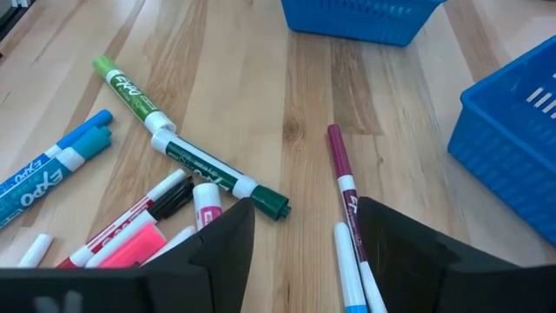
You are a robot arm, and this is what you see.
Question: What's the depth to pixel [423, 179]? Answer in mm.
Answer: 211

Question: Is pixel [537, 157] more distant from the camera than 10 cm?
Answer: Yes

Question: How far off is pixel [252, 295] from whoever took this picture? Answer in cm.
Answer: 17.5

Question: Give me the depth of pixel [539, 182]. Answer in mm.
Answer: 160

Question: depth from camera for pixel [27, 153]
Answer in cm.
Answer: 23.3

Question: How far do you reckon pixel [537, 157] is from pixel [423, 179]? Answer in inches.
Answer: 2.7

